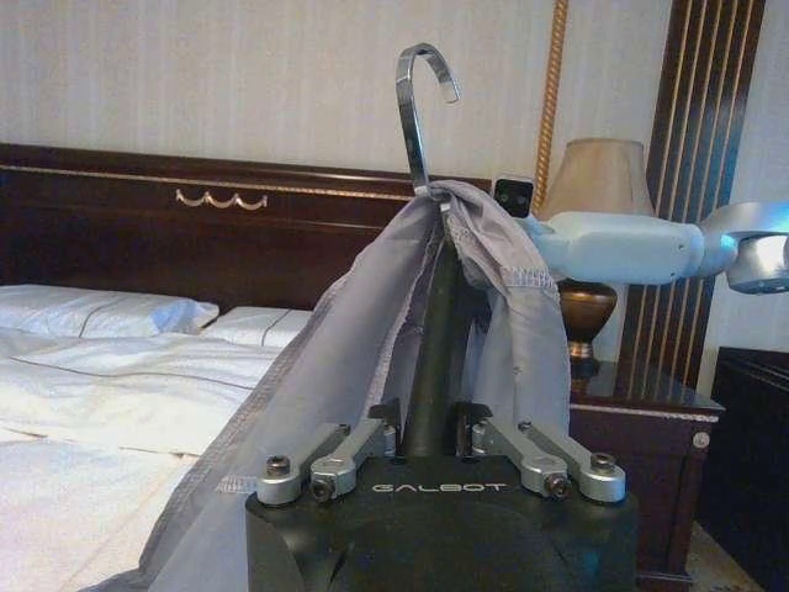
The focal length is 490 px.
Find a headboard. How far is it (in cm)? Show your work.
Location: (228, 233)
Endpoints: (196, 298), (206, 159)
Span in pixels = sqrt((206 - 196)^2 + (298 - 159)^2) = 139 px
Real span ≈ 51.6 cm
Depth = focal length * real span / span in pixels = 490 * 51.6 / 139 = 181.9 cm
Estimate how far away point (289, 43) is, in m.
1.751
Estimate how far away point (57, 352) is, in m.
1.041
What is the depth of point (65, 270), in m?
1.846
